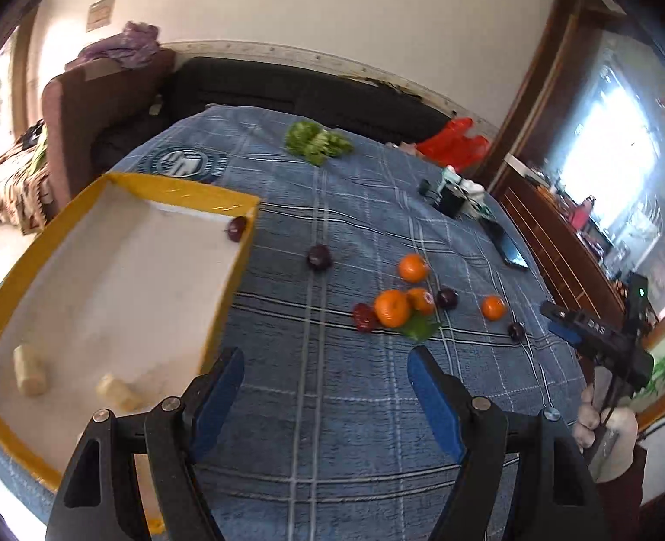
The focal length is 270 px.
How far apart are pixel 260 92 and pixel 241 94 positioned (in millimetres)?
104

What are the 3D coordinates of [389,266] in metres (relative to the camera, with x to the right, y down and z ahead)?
(0.070, -0.005, 0.323)

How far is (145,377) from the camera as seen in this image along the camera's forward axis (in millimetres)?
148

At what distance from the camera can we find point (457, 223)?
0.452 m

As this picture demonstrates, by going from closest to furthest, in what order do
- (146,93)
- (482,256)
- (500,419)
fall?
(500,419), (482,256), (146,93)

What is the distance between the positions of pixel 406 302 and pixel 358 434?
0.423 feet

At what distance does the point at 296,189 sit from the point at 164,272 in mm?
218

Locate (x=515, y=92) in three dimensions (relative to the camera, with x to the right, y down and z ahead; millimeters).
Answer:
(1319, -1283, 1240)

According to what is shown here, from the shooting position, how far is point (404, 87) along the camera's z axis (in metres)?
1.356

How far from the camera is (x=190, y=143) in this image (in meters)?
0.399

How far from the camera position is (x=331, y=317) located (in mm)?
248

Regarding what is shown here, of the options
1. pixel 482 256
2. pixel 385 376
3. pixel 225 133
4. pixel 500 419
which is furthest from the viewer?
pixel 225 133

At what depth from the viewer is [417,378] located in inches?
3.87

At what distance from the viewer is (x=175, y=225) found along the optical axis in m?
0.260

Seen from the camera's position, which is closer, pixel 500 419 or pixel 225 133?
pixel 500 419

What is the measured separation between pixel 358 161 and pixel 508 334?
1.454ft

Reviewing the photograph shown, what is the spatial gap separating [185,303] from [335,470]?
0.181m

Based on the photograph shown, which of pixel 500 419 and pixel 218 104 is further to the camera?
pixel 218 104

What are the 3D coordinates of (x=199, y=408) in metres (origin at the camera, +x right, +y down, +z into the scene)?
(-0.040, 0.042, 0.065)

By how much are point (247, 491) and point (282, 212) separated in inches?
12.01

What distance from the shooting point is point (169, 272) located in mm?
219

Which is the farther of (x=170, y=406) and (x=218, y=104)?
(x=218, y=104)

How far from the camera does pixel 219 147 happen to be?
41.7cm
